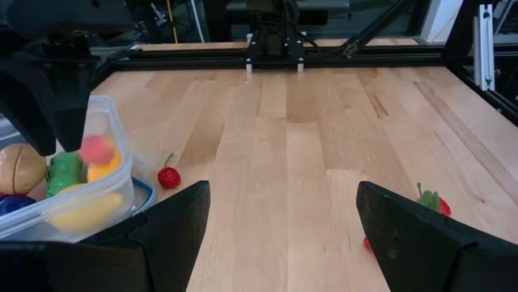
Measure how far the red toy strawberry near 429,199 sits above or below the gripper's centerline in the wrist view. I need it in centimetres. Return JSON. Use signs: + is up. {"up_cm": -7.8}
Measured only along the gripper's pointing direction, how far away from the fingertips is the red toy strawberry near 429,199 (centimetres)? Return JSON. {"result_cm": 12.5}
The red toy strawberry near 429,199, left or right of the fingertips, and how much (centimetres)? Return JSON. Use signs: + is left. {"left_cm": -15.3}
